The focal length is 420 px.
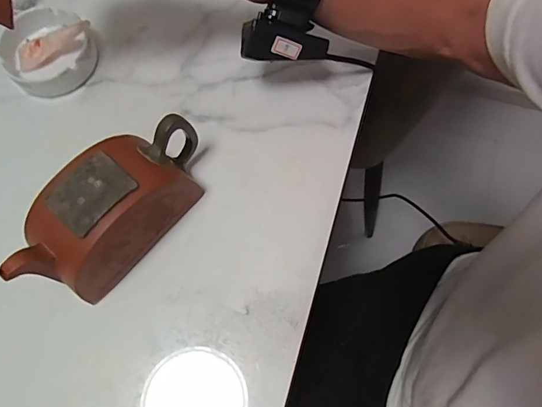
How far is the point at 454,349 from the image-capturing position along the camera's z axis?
35.6 centimetres

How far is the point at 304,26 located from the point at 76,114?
23.2 centimetres

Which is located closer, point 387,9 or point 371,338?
point 387,9

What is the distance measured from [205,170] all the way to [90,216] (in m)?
0.13

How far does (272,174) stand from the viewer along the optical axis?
385 mm

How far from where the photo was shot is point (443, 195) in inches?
45.43

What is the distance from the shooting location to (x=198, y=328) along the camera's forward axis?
335 mm

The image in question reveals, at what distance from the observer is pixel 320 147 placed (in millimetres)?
395

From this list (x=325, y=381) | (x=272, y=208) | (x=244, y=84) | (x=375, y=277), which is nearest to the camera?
(x=272, y=208)

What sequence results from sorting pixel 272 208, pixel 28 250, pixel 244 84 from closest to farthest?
pixel 28 250 → pixel 272 208 → pixel 244 84

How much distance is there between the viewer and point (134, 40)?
1.454ft

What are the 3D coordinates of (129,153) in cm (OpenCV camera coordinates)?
(-10.7, -3.7, 31.3)

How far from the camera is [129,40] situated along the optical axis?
443 mm

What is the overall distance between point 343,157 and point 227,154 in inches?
4.27

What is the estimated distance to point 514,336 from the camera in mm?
301

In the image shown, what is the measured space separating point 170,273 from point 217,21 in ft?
0.87

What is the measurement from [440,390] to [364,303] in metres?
0.23

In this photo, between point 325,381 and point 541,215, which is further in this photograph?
point 325,381

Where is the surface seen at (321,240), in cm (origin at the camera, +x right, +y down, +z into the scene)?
(4.4, 3.3, 36.2)

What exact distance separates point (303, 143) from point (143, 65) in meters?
0.18

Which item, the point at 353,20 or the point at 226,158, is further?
the point at 226,158

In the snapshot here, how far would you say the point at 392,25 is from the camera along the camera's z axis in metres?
0.34

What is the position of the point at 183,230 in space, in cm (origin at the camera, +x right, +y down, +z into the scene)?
(-7.7, 2.4, 36.3)
